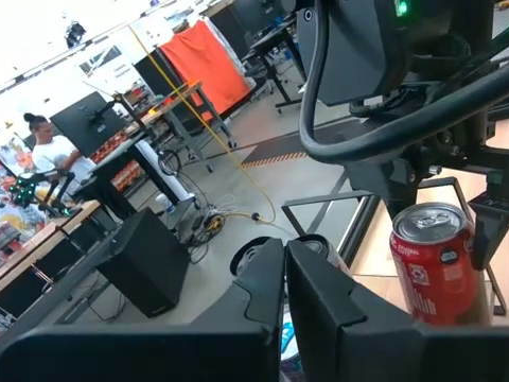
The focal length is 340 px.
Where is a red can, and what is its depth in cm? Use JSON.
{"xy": [433, 232], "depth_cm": 26.5}
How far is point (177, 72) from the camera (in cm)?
477.4
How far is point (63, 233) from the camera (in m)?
2.486
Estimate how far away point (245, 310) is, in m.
0.062
